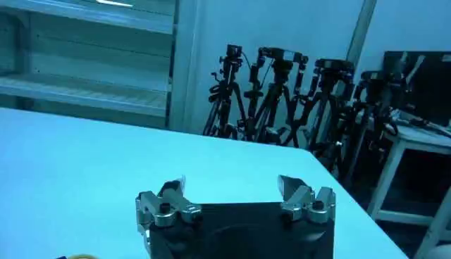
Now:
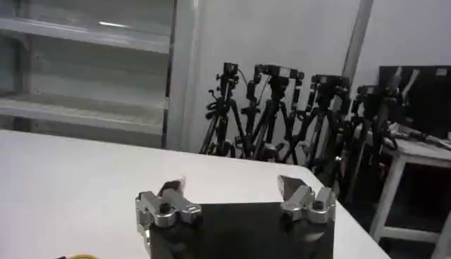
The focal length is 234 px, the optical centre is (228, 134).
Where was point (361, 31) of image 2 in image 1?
[368, 14]
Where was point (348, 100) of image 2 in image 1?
[351, 86]
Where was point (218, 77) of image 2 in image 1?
[221, 60]
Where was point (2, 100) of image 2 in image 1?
[4, 79]
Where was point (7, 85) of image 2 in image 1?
[7, 64]
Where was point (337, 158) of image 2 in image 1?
[337, 142]
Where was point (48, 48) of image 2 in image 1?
[47, 26]
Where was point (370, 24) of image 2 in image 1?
out of view
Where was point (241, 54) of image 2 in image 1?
[244, 36]
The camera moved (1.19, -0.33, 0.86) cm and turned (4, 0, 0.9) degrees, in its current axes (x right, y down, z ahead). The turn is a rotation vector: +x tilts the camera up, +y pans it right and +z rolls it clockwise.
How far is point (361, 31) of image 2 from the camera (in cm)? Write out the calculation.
In image 1: (368, 14)
Lens distortion: small
Corrected for the turn = (368, 14) rotated by (-4, 0, -0.9) degrees = (362, 32)
Shift in x = 362 − 361 = 1 px, too small to triangulate
Estimated depth ≈ 156.5 cm
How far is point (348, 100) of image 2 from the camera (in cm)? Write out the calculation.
In image 1: (351, 86)
Lens distortion: small
Corrected for the turn = (351, 86) rotated by (-4, 0, -0.9) degrees = (349, 101)
Shift in x = 349 − 348 = 1 px, too small to triangulate
Estimated depth ≈ 113.1 cm
